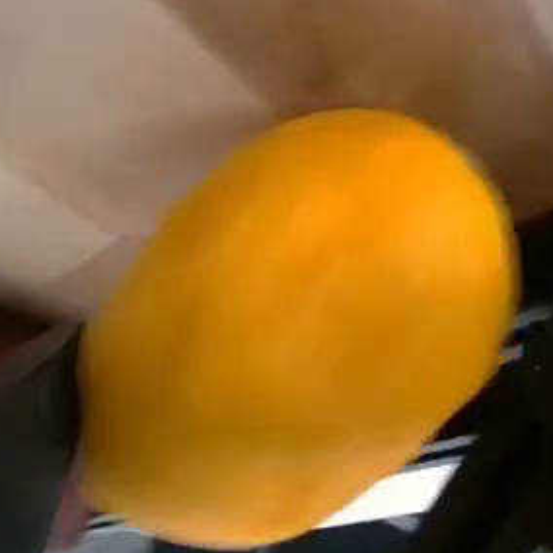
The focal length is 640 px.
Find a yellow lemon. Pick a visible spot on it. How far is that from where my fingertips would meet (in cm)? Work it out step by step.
Where the fingertips would meet: at (323, 348), depth ≈ 10.9 cm
Yellow lemon: at (296, 328), depth ≈ 9.1 cm
Forward = object depth − fingertip depth = 9.1 − 10.9 = -1.8 cm
Right of the fingertips ≈ -0.6 cm
Down from the fingertips ≈ -0.6 cm
Distance = √(forward² + right² + down²) = √((-1.8)² + (-0.6)² + (-0.6)²) = 2.0 cm
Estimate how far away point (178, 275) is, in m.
0.094
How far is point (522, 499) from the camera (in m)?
0.111
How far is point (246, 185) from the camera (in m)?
0.095
